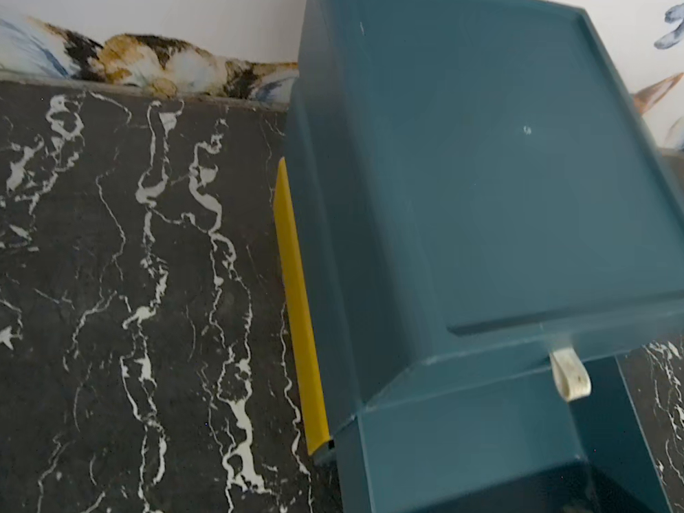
1. Is point [385, 344] farther from the camera than point [85, 439], or is it the other way around?
(a) point [85, 439] (b) point [385, 344]
a
2. How far is point [348, 344] from me, looking through this camera?
(a) 10 cm (b) 23 cm
b
3. Which object has the greater depth, point [682, 363] or point [605, 139]?
(a) point [682, 363] (b) point [605, 139]
a
4. Any idea how far point [85, 439] is from point [682, 363]?
(a) 56 cm (b) 122 cm (c) 181 cm (d) 83 cm
a
